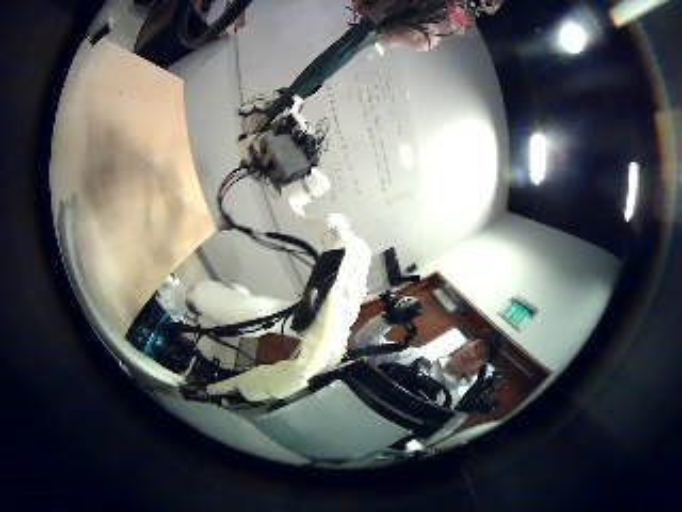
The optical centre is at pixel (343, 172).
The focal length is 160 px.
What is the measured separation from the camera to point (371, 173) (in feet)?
3.79

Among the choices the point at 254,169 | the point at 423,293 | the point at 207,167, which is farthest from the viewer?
the point at 423,293

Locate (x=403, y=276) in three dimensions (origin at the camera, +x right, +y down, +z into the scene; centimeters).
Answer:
(55.9, 95.3, 127.8)

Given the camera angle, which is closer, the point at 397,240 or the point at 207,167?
the point at 207,167

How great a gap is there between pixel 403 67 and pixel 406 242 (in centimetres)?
145.6

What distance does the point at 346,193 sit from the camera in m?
1.14

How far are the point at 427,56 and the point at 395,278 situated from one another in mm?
2007

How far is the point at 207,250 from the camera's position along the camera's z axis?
1.01 meters

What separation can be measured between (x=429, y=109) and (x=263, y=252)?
1760 millimetres

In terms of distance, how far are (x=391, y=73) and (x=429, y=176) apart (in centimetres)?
87.1

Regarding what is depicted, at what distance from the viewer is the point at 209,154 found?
949mm

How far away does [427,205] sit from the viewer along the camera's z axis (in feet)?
4.17

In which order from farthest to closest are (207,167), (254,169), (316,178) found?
(207,167) > (316,178) > (254,169)

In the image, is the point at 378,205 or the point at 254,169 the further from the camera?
the point at 378,205

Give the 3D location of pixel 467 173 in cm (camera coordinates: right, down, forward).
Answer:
(119.4, 0.7, 130.6)

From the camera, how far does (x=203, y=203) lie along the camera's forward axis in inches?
23.46

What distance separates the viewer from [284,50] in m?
0.96

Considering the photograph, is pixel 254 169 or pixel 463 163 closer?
pixel 254 169

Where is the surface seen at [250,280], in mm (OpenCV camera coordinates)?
(-806, 931, 1106)

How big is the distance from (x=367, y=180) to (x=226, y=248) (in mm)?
1253

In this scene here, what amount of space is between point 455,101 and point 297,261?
194.0 cm

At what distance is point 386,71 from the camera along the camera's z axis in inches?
42.48

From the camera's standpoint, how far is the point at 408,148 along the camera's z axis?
46.48 inches
